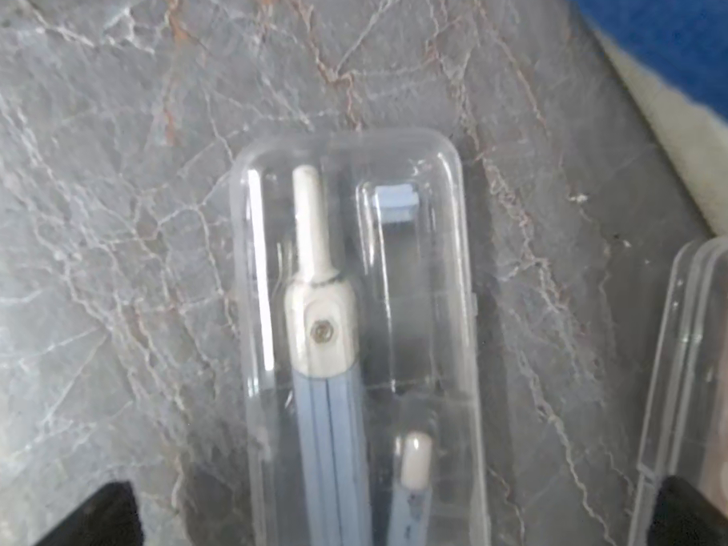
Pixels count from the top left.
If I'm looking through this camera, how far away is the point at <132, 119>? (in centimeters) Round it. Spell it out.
twelve centimetres
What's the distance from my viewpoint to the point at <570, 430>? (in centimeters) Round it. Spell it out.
fourteen centimetres
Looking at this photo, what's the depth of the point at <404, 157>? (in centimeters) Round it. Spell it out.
thirteen centimetres
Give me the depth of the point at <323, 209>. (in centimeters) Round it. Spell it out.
twelve centimetres
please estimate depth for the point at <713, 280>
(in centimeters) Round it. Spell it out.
thirteen centimetres
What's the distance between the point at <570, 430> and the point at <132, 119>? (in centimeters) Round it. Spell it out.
twelve centimetres
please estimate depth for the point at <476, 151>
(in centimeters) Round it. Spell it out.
thirteen centimetres
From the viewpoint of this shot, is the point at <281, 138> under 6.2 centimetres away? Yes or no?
no
